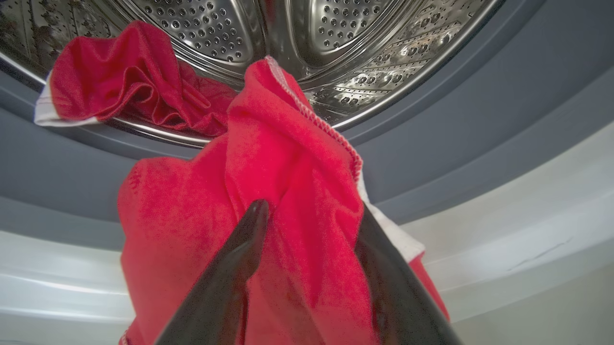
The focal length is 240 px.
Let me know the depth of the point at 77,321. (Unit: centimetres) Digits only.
14.1
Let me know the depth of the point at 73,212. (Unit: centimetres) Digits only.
11.1
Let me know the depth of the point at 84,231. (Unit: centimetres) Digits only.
11.1
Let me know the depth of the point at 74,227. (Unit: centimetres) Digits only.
10.9
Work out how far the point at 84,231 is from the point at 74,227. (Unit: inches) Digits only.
0.2
